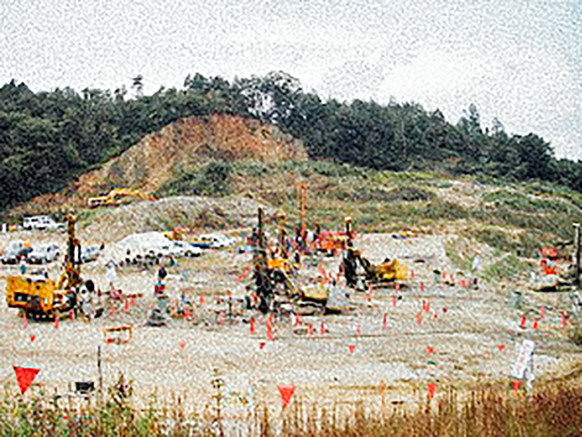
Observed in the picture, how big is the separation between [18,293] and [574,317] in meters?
20.8

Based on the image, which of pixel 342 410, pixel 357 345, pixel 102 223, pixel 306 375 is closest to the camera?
pixel 342 410

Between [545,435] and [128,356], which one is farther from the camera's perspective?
[128,356]

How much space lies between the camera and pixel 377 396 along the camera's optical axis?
45.4ft

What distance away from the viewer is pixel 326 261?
1548 inches

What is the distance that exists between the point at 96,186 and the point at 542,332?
61281 mm

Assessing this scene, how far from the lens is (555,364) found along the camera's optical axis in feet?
57.8

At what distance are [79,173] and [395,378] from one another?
6734cm

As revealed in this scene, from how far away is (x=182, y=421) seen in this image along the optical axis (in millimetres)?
7637

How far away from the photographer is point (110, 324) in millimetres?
20969

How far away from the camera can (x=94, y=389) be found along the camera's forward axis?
11.7m

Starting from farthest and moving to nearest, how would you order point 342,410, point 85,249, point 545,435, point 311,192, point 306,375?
point 311,192
point 85,249
point 306,375
point 342,410
point 545,435

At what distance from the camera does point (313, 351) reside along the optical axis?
59.5ft

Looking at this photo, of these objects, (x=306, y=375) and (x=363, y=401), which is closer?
(x=363, y=401)

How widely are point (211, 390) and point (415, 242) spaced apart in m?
34.2

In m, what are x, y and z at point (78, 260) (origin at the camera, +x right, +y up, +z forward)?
(-7.44, -1.48, 22.73)

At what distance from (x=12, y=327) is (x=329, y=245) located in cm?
2477

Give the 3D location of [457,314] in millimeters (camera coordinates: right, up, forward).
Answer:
(6299, -3643, 24656)

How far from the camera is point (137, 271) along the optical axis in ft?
114

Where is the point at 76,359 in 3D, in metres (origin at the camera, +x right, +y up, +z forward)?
(-5.51, -3.62, 16.72)

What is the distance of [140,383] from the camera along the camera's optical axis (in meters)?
14.4

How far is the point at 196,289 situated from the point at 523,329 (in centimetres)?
1401
